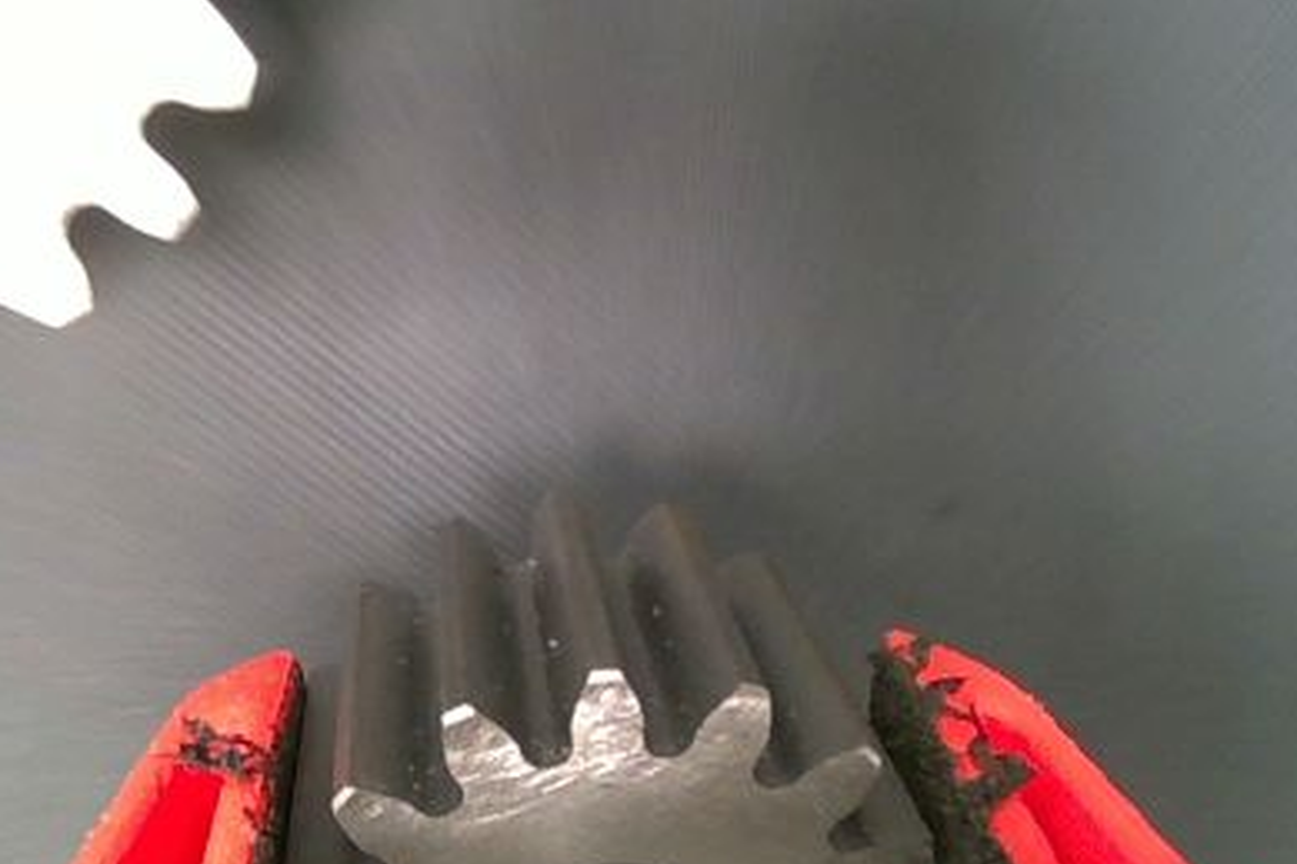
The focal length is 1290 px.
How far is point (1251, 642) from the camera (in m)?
0.13
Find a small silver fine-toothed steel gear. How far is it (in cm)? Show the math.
Pixel: (605, 835)
Endpoints: (295, 833), (925, 833)
Size in pixels = 925 - 295 = 630 px
Real size ≈ 3.8 cm
Depth = focal length * real size / size in pixels = 1290 * 3.8 / 630 = 7.8 cm
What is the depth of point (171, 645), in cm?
12.0
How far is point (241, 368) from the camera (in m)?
0.11
